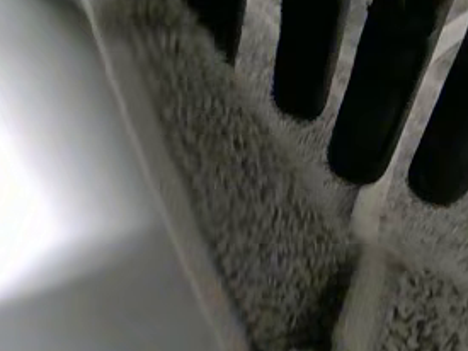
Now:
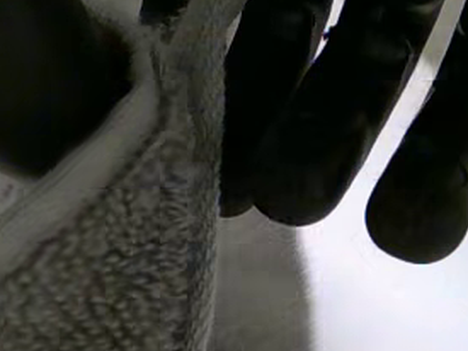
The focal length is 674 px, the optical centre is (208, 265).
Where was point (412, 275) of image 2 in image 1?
out of view
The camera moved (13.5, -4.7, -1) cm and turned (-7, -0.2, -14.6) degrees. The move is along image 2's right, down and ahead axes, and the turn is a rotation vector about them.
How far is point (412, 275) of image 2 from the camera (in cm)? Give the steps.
In image 1: out of view, so can't triangulate
Depth by eye ≈ 41.8 cm
